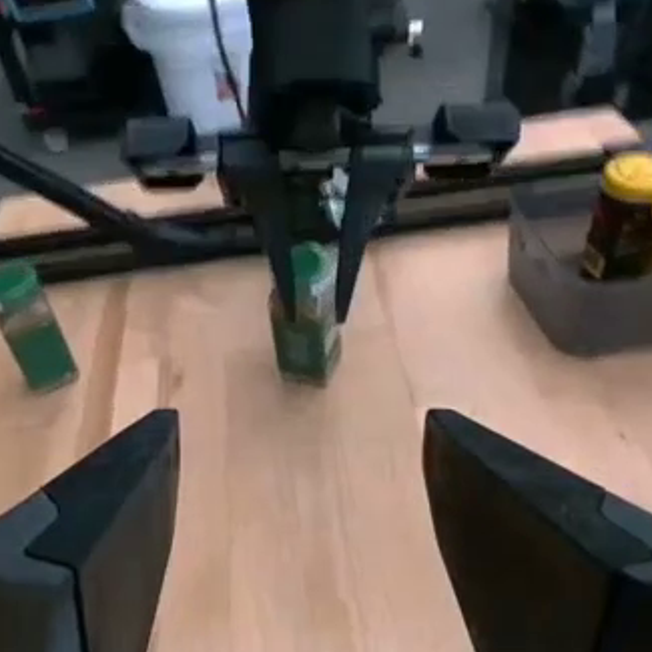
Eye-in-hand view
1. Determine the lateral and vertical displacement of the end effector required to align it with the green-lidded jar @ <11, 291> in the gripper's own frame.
Left by 18.4 cm; down by 9.7 cm.
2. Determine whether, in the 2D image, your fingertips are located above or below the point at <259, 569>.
Above.
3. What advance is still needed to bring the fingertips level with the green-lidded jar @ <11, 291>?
36.9 cm.
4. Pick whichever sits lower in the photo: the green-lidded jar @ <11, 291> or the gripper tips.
The gripper tips.
